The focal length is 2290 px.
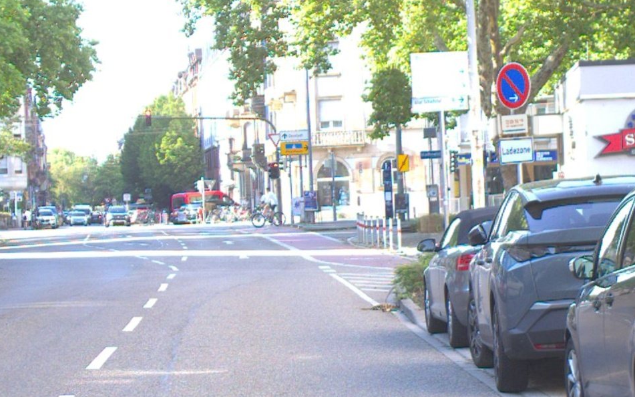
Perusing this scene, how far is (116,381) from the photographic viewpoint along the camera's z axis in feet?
62.6

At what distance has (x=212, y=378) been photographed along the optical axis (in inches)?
764

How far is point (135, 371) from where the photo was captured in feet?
66.1

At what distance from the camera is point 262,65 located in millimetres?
76254

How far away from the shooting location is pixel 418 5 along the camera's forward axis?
63.5 m

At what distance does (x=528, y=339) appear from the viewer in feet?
56.8
